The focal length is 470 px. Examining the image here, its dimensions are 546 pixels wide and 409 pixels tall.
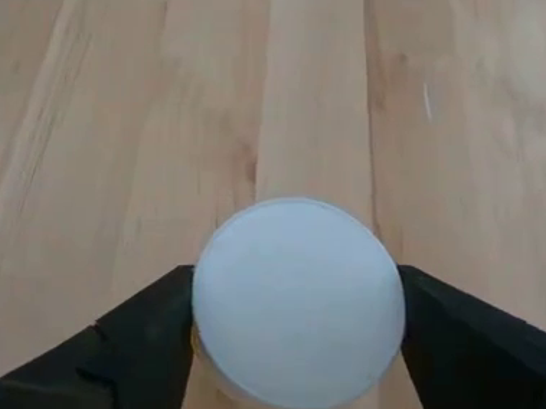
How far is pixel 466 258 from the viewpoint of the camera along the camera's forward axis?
0.17m

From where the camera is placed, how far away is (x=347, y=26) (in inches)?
8.38

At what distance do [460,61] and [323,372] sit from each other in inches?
6.86

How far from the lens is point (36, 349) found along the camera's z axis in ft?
0.46

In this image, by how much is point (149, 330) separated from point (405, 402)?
0.11 m

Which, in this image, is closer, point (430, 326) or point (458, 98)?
point (430, 326)

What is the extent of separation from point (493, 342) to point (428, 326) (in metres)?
0.02

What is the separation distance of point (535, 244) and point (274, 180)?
10.2cm

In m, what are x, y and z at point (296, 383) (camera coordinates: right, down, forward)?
(0.004, 0.034, 0.089)

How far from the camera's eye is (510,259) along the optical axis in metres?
0.18

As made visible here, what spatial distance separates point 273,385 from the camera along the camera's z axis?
8.8 centimetres

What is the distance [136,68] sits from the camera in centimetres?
18.7

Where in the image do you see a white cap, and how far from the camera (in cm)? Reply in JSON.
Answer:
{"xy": [297, 300], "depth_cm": 9.4}

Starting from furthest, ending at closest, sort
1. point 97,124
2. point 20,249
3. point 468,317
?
1. point 97,124
2. point 20,249
3. point 468,317

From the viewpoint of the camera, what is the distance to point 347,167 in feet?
0.60

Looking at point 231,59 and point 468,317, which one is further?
point 231,59

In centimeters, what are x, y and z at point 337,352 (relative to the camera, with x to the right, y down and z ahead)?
(1.2, 2.9, 9.2)

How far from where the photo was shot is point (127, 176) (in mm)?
167
